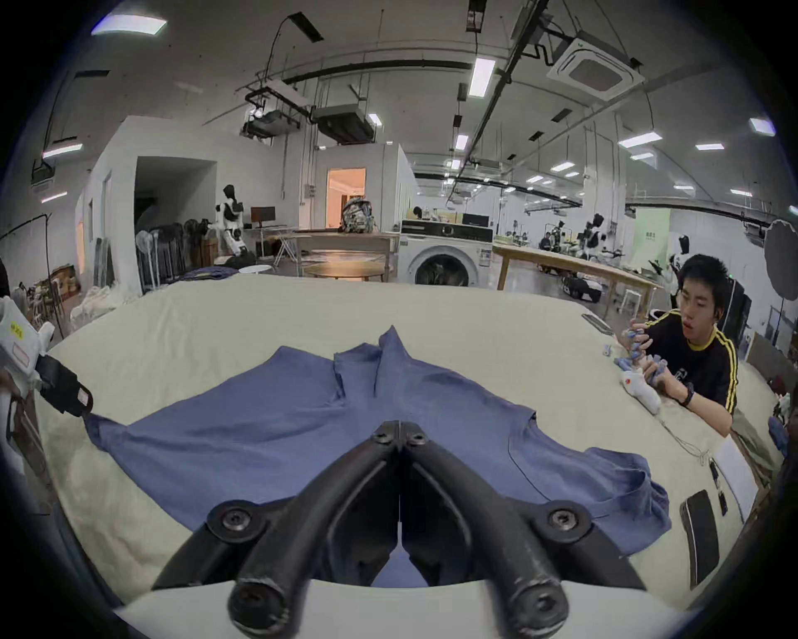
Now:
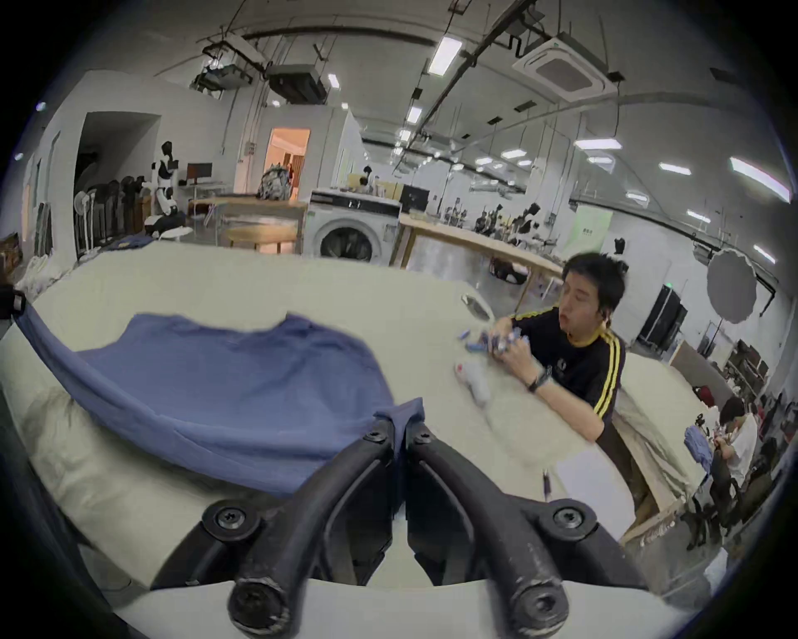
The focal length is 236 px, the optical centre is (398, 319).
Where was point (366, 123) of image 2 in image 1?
[414, 158]
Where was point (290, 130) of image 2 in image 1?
[346, 171]
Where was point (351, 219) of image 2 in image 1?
[445, 247]
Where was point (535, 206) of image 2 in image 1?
[598, 217]
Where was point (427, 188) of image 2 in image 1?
[486, 214]
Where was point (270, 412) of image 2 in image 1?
[493, 460]
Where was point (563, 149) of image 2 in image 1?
[608, 152]
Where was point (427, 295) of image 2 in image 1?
[555, 316]
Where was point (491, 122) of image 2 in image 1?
[533, 138]
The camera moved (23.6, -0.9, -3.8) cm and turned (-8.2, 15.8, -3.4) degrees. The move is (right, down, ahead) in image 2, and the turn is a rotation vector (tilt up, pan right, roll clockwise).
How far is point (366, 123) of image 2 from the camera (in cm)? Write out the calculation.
Match in image 1: (414, 158)
Lens distortion: too large to triangulate
Estimated depth ≈ 610.2 cm
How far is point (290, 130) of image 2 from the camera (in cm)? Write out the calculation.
Match in image 1: (346, 171)
Lens distortion: too large to triangulate
Estimated depth ≈ 451.3 cm
